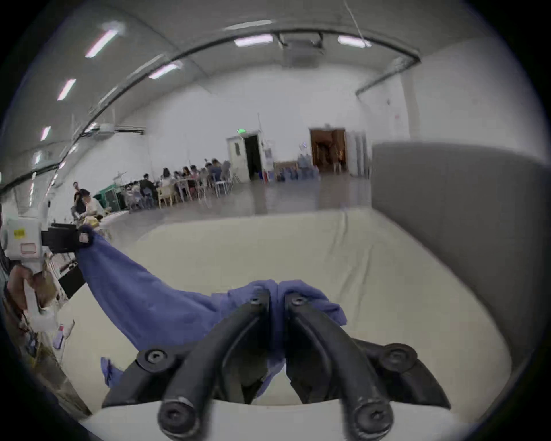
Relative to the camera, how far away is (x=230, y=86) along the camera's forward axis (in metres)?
5.282

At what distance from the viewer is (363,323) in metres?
0.356

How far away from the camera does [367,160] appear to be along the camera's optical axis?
5442mm

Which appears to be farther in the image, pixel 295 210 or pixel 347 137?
pixel 347 137

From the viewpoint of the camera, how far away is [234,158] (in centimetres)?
655.6

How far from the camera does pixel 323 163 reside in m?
7.037

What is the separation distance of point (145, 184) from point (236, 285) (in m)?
6.087

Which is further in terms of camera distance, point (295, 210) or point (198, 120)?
point (198, 120)

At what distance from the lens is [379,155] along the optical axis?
0.919 m

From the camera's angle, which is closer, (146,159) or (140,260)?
(140,260)

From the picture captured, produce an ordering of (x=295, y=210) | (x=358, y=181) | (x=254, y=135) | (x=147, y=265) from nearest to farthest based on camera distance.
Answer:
1. (x=147, y=265)
2. (x=295, y=210)
3. (x=358, y=181)
4. (x=254, y=135)

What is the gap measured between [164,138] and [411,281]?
913.2 cm

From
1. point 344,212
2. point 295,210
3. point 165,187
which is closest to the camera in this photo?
point 344,212

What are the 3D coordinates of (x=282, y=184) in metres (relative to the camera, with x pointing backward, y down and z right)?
(-5.788, -1.314, 0.266)

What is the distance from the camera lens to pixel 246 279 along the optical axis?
0.608 meters

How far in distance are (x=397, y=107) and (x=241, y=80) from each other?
22.670ft

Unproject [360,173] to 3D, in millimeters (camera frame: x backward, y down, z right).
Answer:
(-5663, -1850, 3330)

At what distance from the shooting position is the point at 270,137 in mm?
6198

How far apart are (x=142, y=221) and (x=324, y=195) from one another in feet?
15.801

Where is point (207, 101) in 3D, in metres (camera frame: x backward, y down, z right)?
(-5.505, -5.236, -2.988)

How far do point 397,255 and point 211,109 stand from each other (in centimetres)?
785.1

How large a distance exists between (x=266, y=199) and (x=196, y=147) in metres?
4.951

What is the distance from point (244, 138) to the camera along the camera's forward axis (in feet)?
20.707
